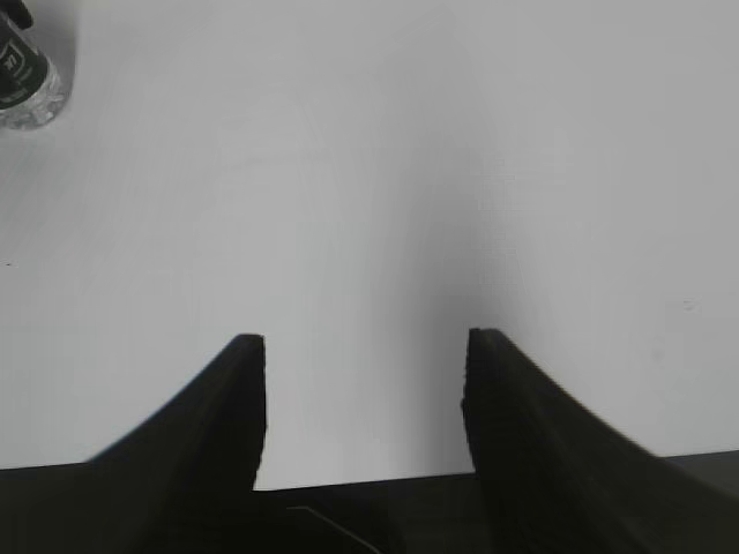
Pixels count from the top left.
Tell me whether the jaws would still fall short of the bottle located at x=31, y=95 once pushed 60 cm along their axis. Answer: No
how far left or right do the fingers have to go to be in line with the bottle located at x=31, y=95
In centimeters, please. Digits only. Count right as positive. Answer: -21.5
